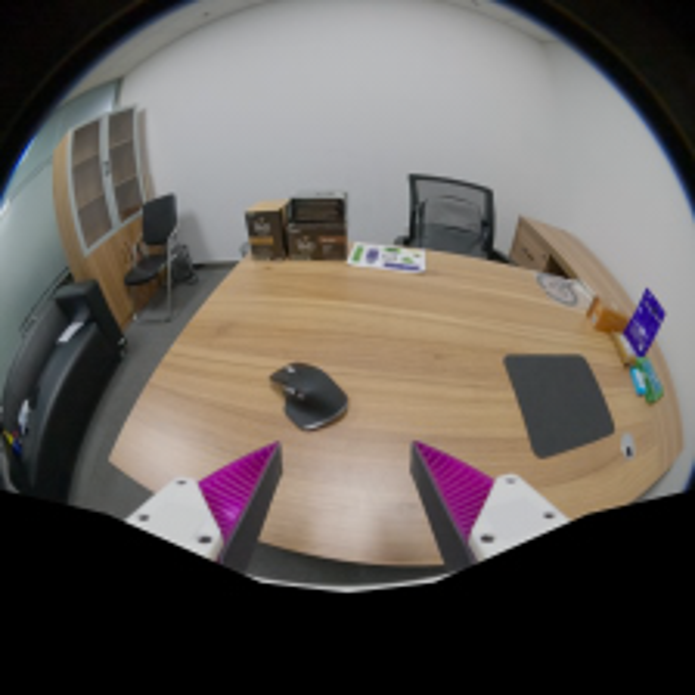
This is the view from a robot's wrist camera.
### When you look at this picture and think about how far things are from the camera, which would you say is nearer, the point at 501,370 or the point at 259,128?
the point at 501,370

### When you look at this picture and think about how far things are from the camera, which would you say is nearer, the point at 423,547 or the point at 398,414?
the point at 423,547

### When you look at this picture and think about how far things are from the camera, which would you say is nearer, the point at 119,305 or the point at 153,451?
the point at 153,451

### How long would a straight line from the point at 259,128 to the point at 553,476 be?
approximately 86.2in

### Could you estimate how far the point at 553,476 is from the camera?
approximately 10.8in

